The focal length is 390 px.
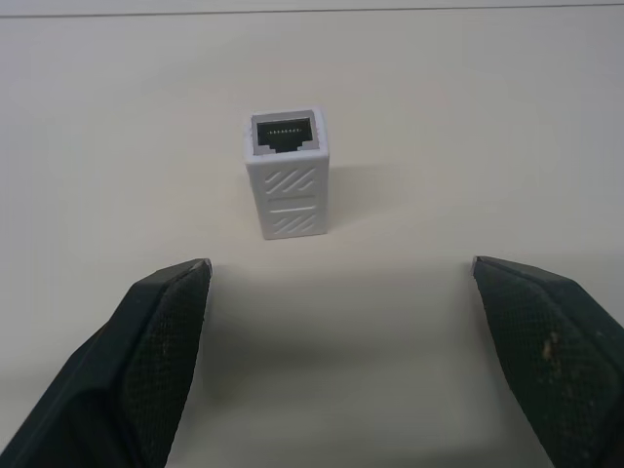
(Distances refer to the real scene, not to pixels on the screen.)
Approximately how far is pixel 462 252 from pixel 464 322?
0.02 metres

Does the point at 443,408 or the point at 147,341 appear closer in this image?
the point at 147,341

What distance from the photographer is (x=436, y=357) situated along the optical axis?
95mm

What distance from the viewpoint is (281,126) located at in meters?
0.09

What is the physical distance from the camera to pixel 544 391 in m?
0.07

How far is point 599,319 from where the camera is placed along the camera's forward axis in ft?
0.21

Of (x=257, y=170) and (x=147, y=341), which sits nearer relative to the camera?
(x=147, y=341)

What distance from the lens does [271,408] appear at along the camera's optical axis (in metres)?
0.09

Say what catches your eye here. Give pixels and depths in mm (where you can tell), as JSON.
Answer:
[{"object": "white coupler", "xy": [287, 174], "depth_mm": 91}, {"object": "pale table", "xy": [468, 116]}]

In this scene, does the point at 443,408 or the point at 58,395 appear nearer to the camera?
the point at 58,395

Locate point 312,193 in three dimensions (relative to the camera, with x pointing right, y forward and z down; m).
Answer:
(0.000, 0.097, -0.011)

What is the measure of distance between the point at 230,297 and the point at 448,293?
0.06 m

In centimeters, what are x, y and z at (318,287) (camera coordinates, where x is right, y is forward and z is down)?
(0.2, 10.5, 1.4)

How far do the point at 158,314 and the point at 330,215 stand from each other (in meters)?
0.06

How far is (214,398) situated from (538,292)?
73 millimetres

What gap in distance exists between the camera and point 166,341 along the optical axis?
0.07m

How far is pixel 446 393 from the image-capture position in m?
0.09

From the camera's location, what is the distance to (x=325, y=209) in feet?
0.34
